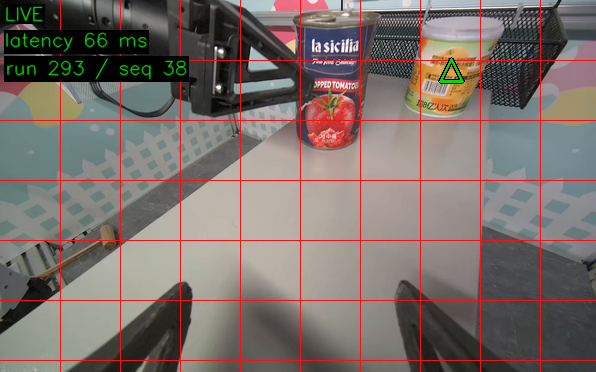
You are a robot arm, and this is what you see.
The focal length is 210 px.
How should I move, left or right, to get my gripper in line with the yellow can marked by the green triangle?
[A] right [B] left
A
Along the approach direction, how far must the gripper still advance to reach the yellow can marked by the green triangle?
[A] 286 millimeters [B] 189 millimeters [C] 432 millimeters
B
